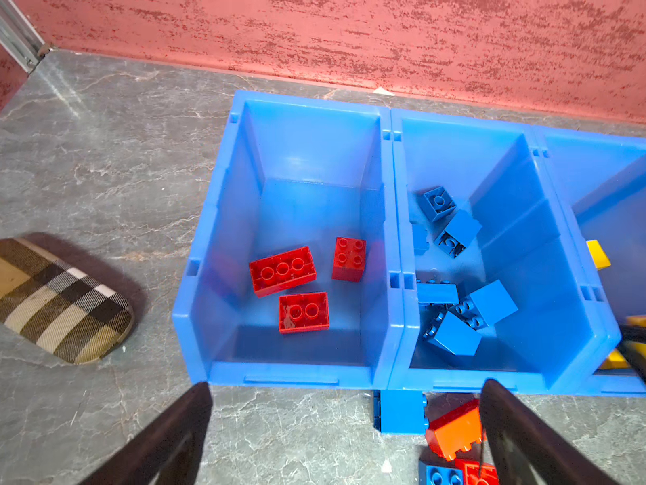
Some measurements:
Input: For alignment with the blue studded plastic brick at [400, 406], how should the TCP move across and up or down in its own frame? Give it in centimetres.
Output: right 4.8 / down 13.9
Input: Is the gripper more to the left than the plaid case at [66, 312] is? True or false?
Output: false
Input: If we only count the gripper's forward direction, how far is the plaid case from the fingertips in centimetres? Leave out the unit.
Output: 12.0
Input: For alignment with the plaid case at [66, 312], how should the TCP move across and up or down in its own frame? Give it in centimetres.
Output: left 24.0 / down 7.0
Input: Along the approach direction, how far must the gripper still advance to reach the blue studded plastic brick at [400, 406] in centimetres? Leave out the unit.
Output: 8.6
